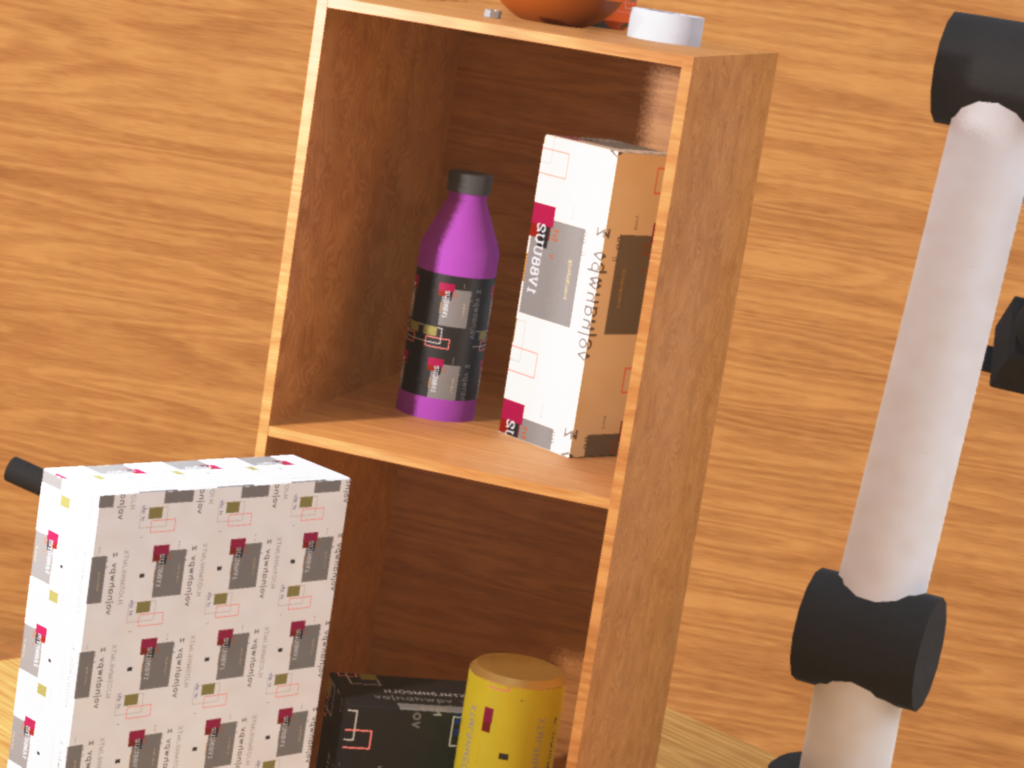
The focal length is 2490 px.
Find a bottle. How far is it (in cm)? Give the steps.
Location: (451, 305)
Opposite edges: (433, 419), (471, 171)
Span in pixels = √((471 - 433)² + (419 - 171)²) = 251 px
Physical span ≈ 16.9 cm
Distance from the camera = focal length · physical span / span in pixels = 2490 · 16.9 / 251 = 167.7 cm
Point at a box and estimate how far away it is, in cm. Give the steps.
Location: (582, 294)
Opposite edges: (555, 452), (607, 139)
Span in pixels = √((607 - 555)² + (452 - 139)²) = 317 px
Physical span ≈ 20.7 cm
Distance from the camera = focal length · physical span / span in pixels = 2490 · 20.7 / 317 = 162.6 cm
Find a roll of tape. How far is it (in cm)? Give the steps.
Location: (665, 27)
Opposite edges: (629, 21), (701, 32)
Span in pixels = √((701 - 629)² + (32 - 21)²) = 73 px
Physical span ≈ 4.8 cm
Distance from the camera = focal length · physical span / span in pixels = 2490 · 4.8 / 73 = 163.7 cm
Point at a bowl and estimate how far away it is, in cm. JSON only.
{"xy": [563, 11], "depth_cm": 162.3}
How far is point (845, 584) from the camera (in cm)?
181.6
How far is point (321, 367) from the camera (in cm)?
166.1
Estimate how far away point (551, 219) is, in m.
1.633
